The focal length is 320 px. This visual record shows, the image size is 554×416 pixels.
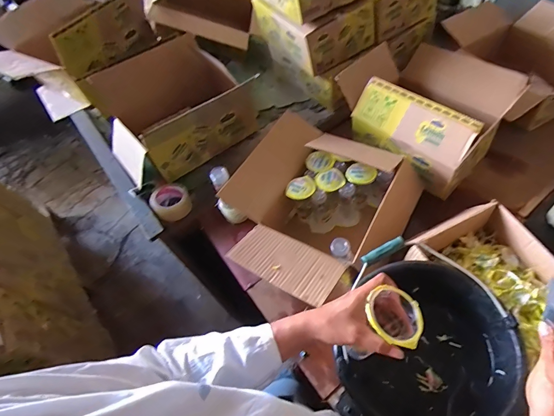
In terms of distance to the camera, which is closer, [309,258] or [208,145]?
[309,258]

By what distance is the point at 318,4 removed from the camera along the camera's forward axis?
0.845 m

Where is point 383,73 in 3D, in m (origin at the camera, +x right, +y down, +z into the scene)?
(0.325, -0.410, 0.954)

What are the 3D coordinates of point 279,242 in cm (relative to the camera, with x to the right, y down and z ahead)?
(0.8, 7.6, 71.5)

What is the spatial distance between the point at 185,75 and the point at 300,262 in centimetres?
86.2

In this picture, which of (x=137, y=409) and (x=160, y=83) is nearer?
(x=137, y=409)

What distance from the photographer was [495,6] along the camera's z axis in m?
1.166

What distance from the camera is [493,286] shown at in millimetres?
631

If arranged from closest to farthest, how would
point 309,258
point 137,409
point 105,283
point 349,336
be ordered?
point 137,409 < point 349,336 < point 309,258 < point 105,283

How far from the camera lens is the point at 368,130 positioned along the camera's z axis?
921 mm

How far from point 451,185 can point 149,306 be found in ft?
4.558

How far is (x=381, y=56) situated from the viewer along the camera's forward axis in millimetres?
917

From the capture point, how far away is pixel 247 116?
1.001 m

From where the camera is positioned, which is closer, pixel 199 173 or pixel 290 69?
pixel 199 173

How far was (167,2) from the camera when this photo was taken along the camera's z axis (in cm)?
123.4

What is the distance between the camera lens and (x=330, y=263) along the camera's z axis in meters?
0.672

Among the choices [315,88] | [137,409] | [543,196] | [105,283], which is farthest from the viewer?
[105,283]

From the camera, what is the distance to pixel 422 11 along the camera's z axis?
0.995 metres

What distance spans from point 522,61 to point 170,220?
1.284 meters

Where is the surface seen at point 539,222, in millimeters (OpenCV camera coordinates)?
(686, 38, 772)

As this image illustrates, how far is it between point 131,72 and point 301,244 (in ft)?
2.522

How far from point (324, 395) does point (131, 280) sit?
129.9 centimetres

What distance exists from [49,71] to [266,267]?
2.710 ft
